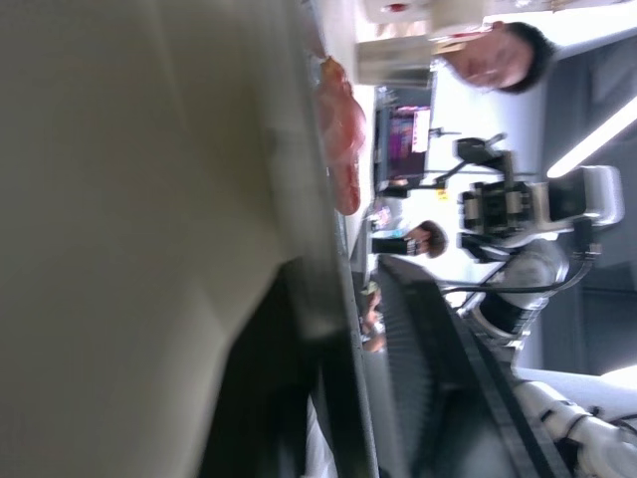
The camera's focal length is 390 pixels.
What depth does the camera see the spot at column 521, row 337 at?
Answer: 431 millimetres
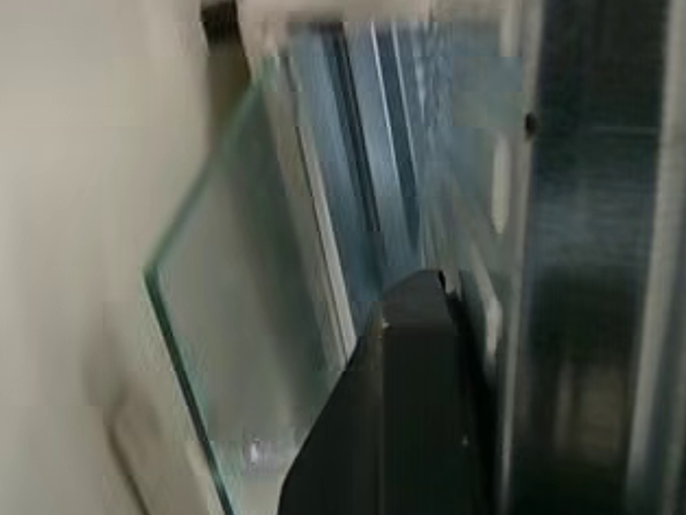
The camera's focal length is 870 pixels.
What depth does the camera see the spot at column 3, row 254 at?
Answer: 181 millimetres
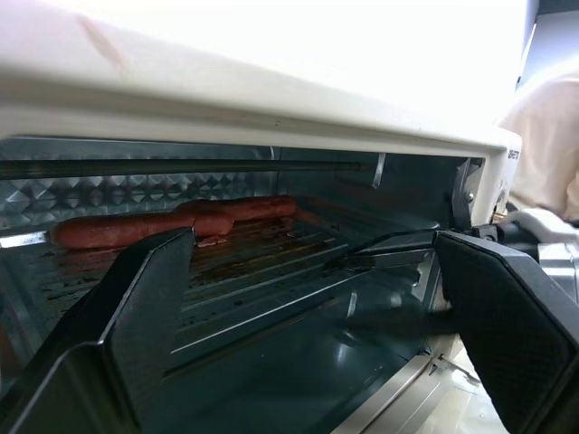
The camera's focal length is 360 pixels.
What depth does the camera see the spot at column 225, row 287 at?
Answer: 307 millimetres
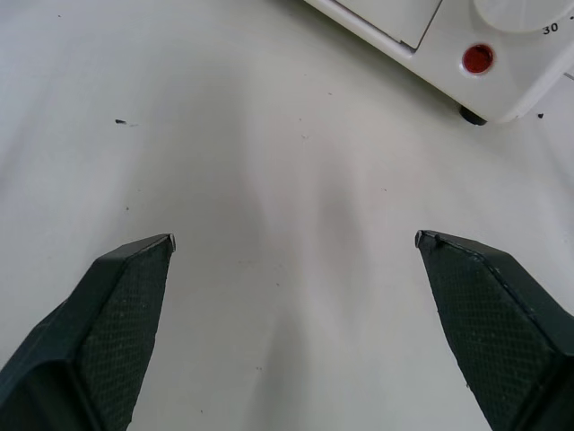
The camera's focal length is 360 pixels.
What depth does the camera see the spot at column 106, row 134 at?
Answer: 161 millimetres
